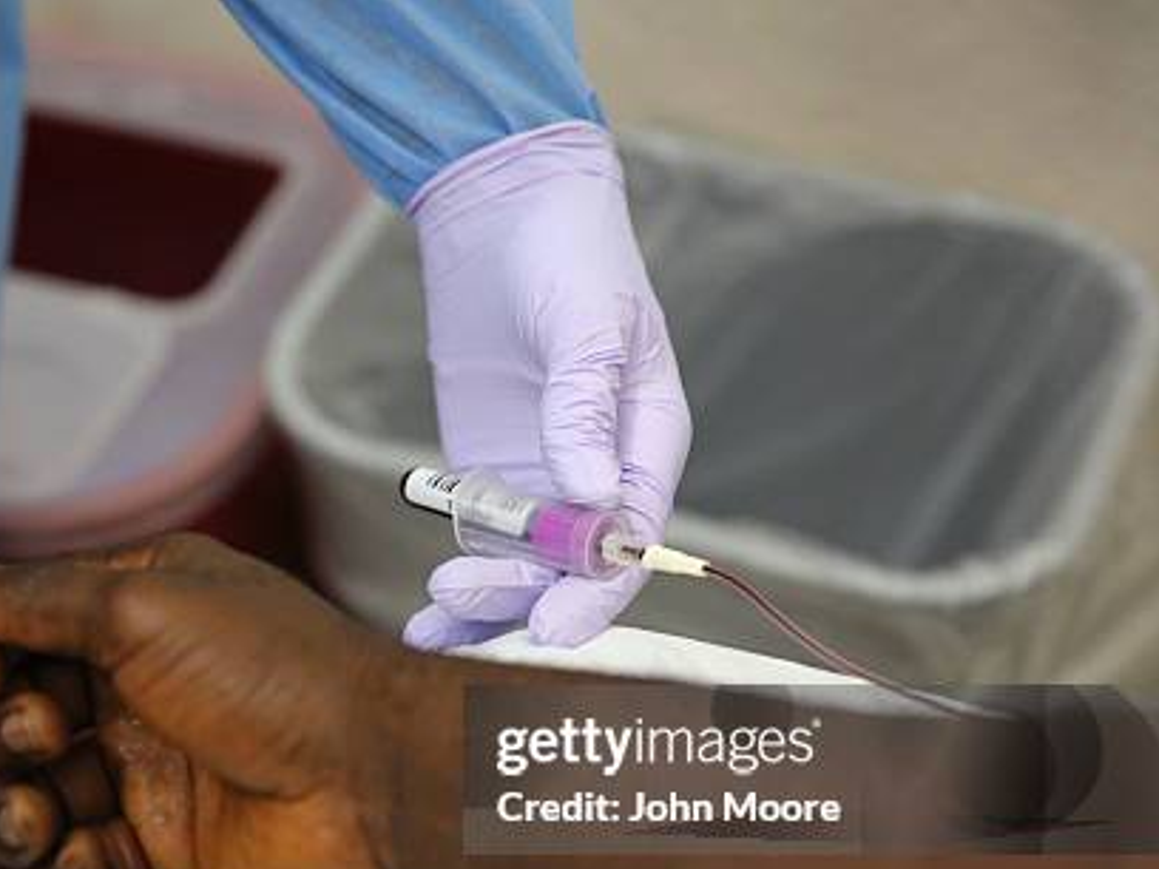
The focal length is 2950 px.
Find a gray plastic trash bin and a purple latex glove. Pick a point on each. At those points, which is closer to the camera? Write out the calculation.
Gray plastic trash bin: pixel (816, 418), depth ~ 151.5 cm
Purple latex glove: pixel (546, 367), depth ~ 96.0 cm
Depths: 96.0 < 151.5
Closer to the camera: purple latex glove
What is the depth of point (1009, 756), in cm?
86.7
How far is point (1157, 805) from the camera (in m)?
0.873
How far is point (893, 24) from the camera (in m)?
1.751
